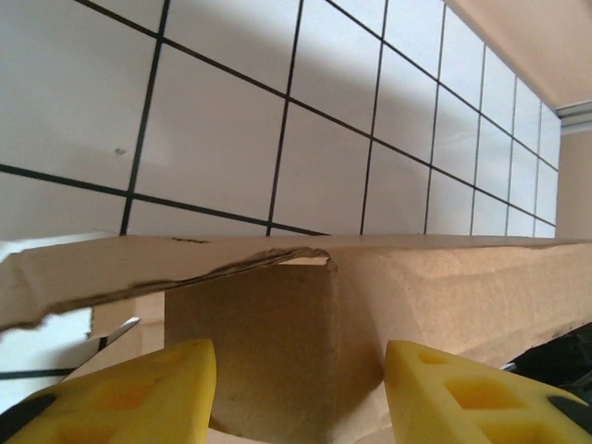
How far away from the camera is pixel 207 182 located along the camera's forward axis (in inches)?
9.59

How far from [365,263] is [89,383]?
65 mm

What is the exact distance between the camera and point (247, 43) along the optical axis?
26.3 centimetres

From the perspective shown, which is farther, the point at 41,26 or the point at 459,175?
the point at 459,175

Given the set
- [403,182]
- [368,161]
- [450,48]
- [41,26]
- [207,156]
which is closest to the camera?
[41,26]

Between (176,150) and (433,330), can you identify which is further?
(176,150)

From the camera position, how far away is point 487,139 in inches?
19.17

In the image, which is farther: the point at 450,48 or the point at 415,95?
the point at 450,48

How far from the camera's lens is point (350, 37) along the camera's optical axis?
1.077 ft

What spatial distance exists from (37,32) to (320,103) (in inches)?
7.66

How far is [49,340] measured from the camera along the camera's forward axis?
189mm

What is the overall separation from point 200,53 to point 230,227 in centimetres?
11.7

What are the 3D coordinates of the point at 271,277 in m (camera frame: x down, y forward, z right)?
(0.014, 0.092, -0.006)

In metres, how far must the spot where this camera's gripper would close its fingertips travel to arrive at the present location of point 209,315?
0.029

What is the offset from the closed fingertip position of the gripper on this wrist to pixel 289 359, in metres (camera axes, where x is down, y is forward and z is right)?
(-0.001, -0.005, -0.002)

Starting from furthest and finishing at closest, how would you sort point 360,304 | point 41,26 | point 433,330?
1. point 41,26
2. point 433,330
3. point 360,304

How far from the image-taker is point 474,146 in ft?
1.528

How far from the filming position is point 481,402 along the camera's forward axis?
0.238 ft

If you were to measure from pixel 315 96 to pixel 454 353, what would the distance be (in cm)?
23.8

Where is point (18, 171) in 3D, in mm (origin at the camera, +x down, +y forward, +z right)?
(-26, 182, -139)

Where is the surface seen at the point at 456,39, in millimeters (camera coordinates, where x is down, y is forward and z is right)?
(-225, 441, 197)

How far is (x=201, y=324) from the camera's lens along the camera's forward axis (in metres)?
0.107

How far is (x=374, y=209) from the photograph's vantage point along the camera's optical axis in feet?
1.132

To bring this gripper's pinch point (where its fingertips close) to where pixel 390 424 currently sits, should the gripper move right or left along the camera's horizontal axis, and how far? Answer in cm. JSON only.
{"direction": "right", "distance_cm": 2.4}

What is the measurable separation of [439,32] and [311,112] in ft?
0.766

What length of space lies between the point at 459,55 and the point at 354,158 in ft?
0.785

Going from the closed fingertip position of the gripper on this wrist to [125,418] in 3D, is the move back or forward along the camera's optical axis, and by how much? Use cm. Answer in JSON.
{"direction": "back", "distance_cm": 3.6}
